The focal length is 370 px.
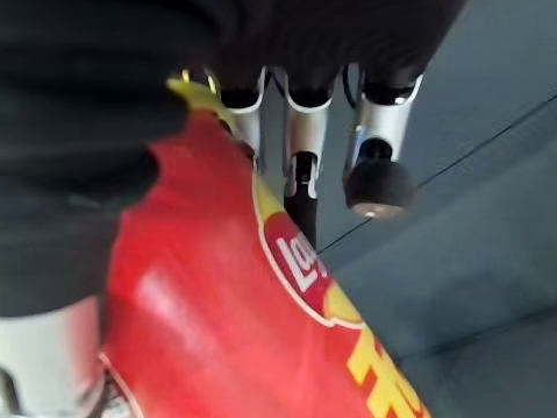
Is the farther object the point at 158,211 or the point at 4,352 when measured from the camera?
the point at 158,211

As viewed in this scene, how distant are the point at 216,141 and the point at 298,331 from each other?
0.051 meters

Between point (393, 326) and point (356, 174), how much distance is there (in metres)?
0.466

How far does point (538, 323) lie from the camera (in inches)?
17.67

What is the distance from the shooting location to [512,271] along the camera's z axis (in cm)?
43.4

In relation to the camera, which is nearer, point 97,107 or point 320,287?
point 97,107

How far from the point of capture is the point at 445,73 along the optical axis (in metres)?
0.362

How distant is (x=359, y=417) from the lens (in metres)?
0.087

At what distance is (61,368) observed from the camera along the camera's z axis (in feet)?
0.204

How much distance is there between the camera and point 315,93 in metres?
0.127

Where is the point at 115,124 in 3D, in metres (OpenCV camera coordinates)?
(-0.021, -0.011, 0.047)

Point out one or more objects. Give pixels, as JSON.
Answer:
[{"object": "red can", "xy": [265, 384]}]

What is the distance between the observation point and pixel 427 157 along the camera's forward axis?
40.2cm

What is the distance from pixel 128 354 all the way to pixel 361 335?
0.198 feet

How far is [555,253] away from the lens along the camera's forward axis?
0.409 meters

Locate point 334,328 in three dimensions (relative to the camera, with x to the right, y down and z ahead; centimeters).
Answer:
(1.5, 3.1, 9.3)

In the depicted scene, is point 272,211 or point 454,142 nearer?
point 272,211

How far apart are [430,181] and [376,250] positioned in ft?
0.372
